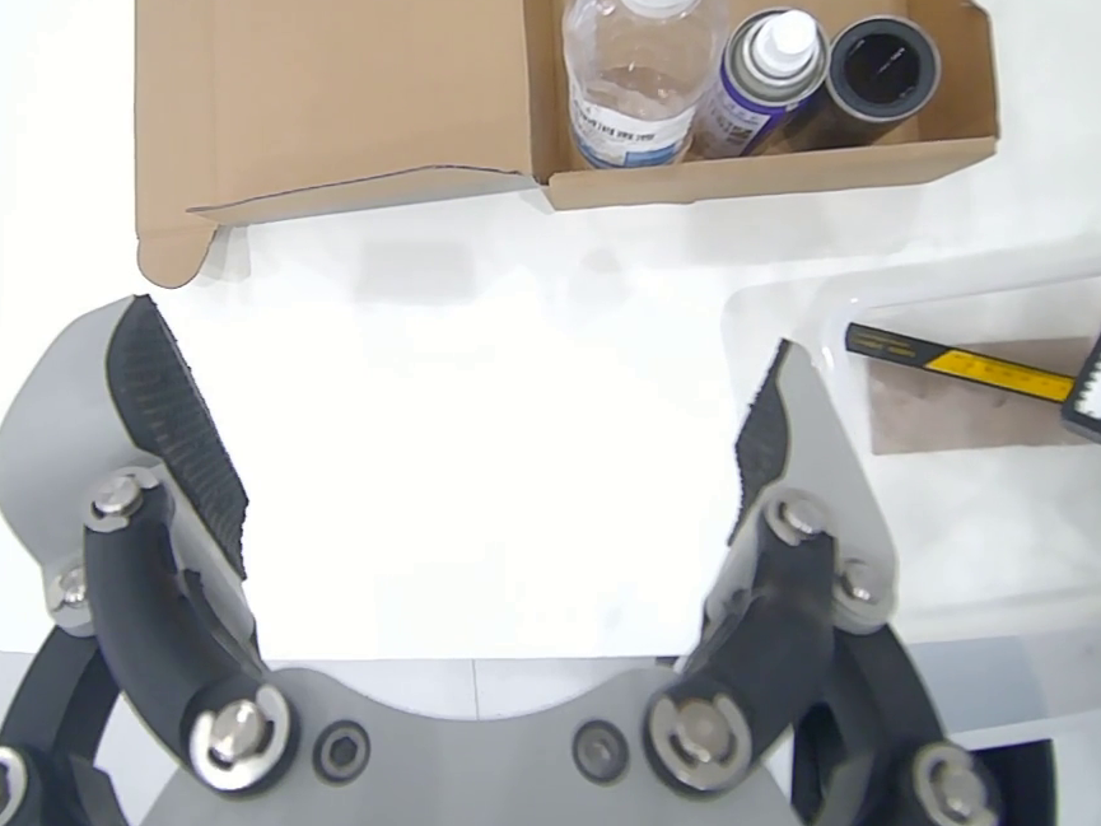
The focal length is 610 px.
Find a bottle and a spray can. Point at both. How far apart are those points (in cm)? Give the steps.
Bottle: at (645, 24), depth ~ 21.1 cm
Spray can: at (775, 57), depth ~ 24.5 cm
Offset in the image plane ~ 6.2 cm
Depth offset = 24.5 - 21.1 = 3.4 cm
Straight-line distance = sqrt(offset in the image plane**2 + depth offset**2) = sqrt(6.2**2 + 3.4**2) = 7.1 cm
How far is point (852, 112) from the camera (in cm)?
27.4
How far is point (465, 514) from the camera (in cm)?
37.8
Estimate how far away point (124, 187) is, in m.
0.424
